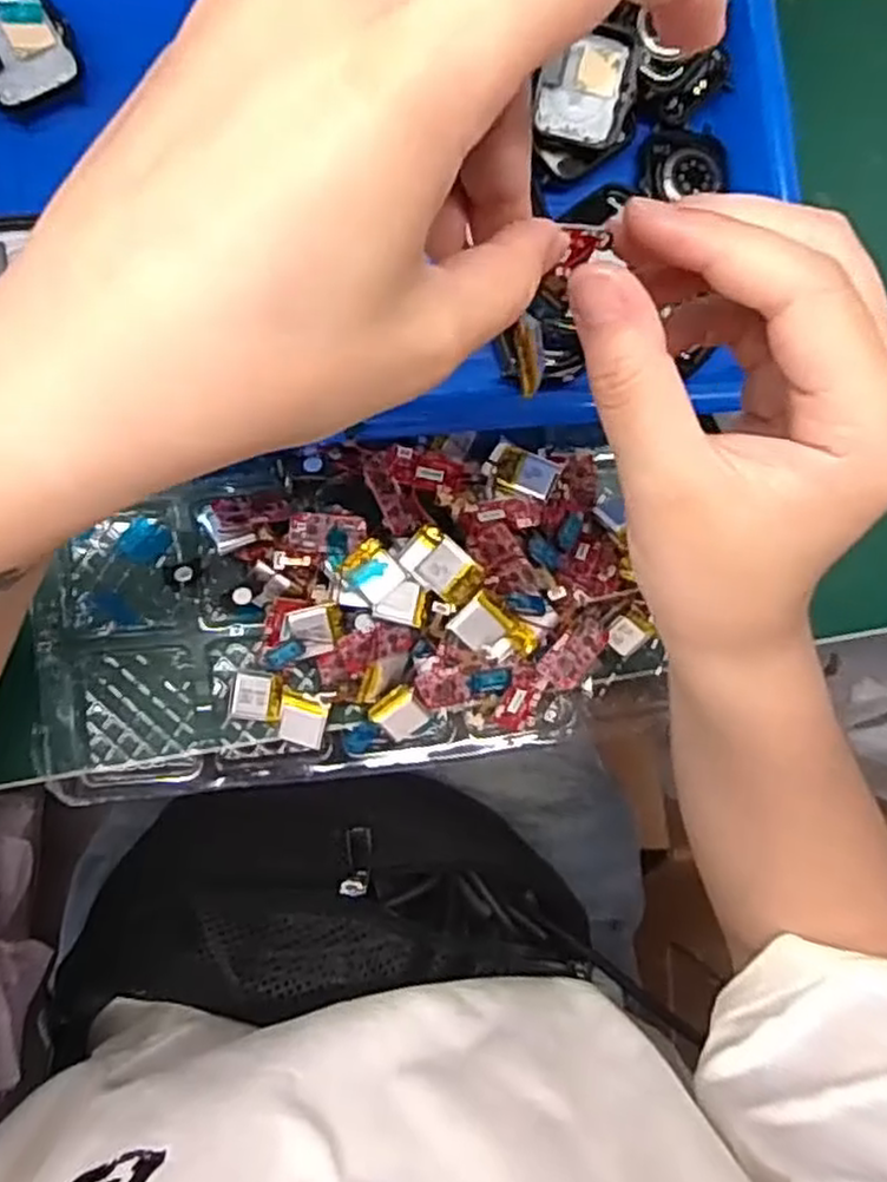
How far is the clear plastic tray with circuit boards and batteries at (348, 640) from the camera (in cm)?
32.6
